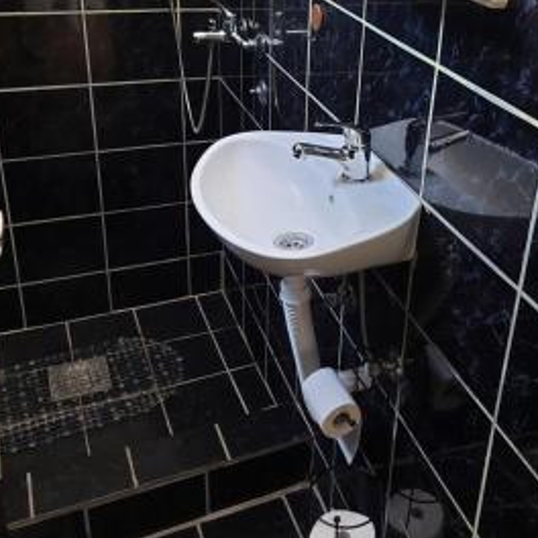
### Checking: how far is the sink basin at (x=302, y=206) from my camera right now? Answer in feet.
4.3 ft

